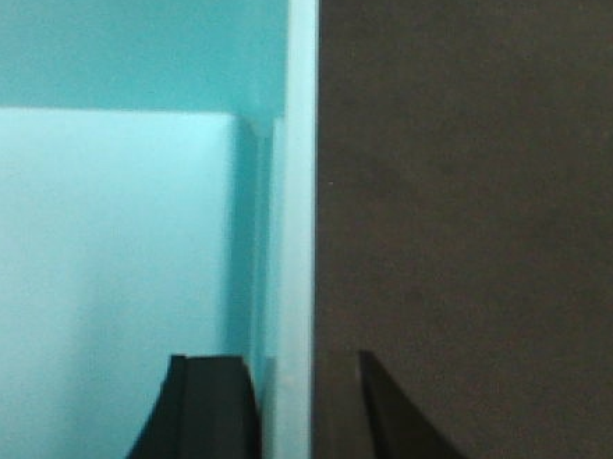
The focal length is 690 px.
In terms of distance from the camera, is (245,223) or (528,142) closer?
(245,223)

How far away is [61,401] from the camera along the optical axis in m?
0.199

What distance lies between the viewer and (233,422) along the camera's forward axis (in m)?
0.096

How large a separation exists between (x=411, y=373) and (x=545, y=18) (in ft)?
1.418

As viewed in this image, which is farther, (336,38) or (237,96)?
(336,38)

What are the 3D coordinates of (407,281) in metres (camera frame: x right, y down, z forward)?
(0.079, 0.041, 0.544)

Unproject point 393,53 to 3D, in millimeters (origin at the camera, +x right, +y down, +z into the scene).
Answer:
(86, -176, 689)

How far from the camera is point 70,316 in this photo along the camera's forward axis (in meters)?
0.200

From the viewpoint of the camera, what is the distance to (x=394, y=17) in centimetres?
72.0

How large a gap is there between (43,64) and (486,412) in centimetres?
37.8

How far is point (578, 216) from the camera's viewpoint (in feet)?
1.932

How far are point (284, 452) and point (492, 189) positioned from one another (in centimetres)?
53.7

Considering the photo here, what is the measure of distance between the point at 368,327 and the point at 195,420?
0.431 meters

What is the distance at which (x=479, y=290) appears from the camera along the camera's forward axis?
543mm

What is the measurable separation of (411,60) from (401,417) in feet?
2.059

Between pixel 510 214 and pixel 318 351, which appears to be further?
pixel 510 214

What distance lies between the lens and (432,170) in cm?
60.8

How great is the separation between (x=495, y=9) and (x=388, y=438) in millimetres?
720

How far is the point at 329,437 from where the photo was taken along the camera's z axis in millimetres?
91

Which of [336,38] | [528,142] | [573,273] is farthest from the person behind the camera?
[336,38]

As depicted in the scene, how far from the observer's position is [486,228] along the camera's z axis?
576 millimetres

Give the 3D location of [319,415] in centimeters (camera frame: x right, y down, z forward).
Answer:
(0.2, 2.5, 9.5)

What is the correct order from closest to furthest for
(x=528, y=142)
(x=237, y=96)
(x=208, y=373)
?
1. (x=208, y=373)
2. (x=237, y=96)
3. (x=528, y=142)
